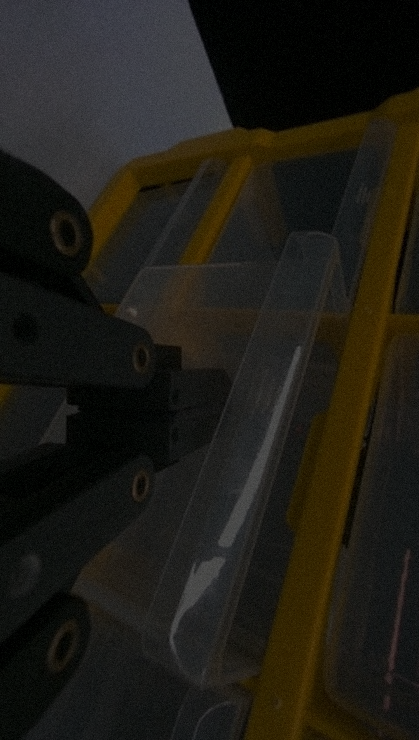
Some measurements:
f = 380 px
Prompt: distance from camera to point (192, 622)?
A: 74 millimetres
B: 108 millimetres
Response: A

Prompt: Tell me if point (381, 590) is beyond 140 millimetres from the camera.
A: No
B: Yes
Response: A

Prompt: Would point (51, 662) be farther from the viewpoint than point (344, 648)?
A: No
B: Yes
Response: A

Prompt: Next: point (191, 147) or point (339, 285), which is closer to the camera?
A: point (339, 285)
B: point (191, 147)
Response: A

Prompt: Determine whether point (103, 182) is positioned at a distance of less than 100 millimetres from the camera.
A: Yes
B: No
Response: B

